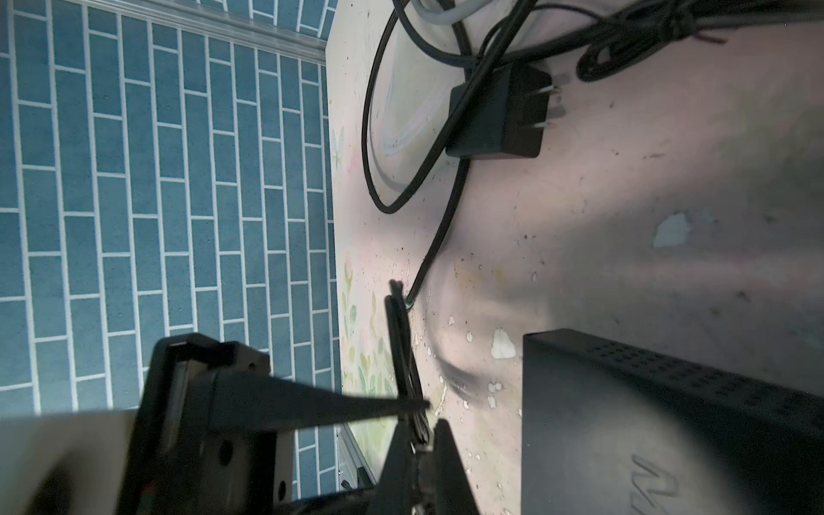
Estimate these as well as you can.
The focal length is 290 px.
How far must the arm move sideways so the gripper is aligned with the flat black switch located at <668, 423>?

Just about 6.9 centimeters right.

